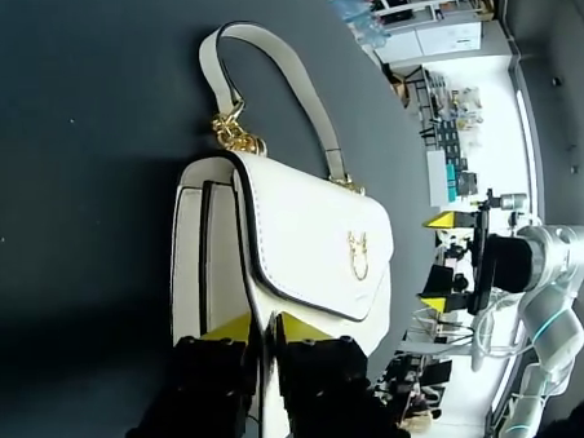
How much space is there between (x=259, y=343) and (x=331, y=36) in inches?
15.59

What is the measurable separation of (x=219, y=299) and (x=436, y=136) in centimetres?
544.8

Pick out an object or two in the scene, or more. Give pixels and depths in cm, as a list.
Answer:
- small gold clasp (357, 253): 17.4 cm

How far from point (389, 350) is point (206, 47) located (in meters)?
0.630

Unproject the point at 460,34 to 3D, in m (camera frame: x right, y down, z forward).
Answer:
(3.004, -3.126, 3.223)

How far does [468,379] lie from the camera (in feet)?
11.229

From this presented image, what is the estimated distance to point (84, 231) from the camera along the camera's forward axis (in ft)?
0.301

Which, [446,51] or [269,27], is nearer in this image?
[269,27]

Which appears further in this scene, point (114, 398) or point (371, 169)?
point (371, 169)

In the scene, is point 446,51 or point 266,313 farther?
point 446,51

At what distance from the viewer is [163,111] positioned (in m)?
0.126

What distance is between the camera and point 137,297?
11.1 cm

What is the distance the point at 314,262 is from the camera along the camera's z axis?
0.133 metres

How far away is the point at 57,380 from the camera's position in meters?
0.069

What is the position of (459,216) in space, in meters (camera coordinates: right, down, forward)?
(0.220, -0.003, 0.311)

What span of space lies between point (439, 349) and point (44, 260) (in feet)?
8.079

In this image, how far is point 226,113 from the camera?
0.152 metres

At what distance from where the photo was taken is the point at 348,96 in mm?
354
